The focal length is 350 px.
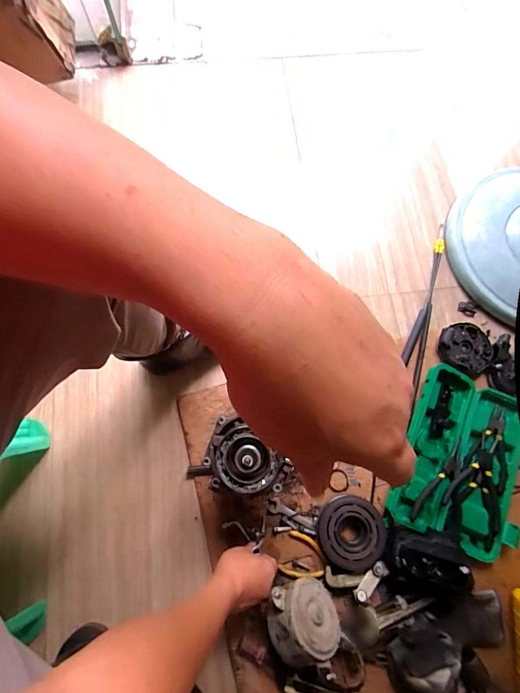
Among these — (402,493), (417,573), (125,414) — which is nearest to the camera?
(417,573)

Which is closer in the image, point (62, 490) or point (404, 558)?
point (404, 558)

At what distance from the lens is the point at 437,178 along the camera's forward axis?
85.1cm

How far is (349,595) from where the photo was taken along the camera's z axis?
23.39 inches

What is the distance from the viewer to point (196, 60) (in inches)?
36.06

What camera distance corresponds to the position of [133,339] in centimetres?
38.2

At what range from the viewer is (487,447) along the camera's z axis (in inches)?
25.34

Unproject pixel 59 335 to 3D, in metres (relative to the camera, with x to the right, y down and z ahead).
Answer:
(-0.161, -0.009, 0.282)

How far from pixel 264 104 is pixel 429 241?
597mm

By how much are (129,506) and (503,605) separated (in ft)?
2.144

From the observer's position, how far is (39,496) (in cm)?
62.8

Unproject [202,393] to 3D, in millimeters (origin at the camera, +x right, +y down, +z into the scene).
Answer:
(-112, 91, 684)

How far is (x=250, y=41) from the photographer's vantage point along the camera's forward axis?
39.27 inches

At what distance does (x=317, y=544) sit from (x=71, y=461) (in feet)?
1.548

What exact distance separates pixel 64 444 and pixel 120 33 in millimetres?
963

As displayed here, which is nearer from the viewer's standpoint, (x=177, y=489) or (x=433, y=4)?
(x=177, y=489)

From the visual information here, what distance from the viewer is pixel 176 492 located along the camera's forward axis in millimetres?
638

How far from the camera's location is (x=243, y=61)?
961 millimetres

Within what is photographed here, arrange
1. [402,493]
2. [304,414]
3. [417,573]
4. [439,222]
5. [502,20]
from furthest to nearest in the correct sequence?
[502,20] > [439,222] > [402,493] > [417,573] > [304,414]

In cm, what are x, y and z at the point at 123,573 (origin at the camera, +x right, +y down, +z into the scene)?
(-24.1, 40.2, 62.1)

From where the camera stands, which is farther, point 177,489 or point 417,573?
point 177,489

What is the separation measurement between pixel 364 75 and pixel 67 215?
119.5 cm

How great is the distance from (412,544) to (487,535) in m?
0.161
